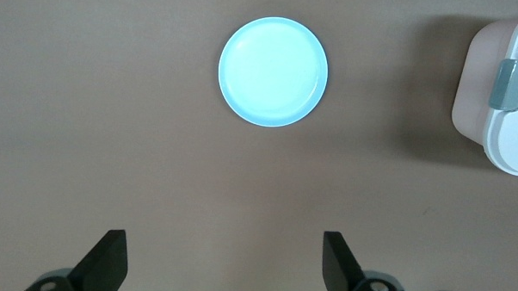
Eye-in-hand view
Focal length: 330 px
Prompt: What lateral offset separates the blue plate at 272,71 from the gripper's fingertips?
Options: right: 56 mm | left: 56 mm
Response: right: 56 mm

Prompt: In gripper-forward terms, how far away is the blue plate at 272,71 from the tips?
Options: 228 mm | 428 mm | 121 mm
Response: 428 mm

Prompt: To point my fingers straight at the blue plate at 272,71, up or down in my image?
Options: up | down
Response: up

